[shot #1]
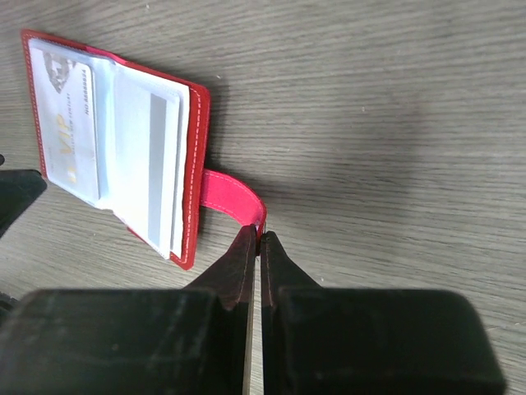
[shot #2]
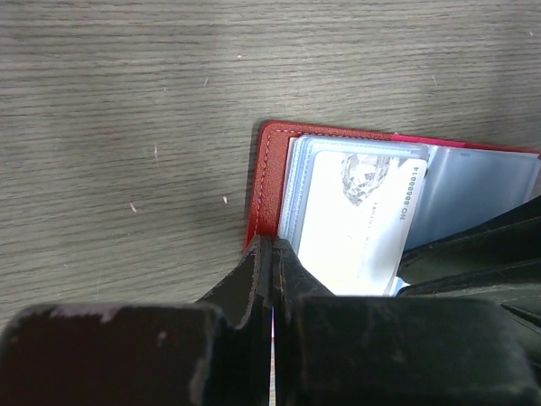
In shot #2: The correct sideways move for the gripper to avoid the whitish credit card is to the left.
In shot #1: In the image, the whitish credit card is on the left.
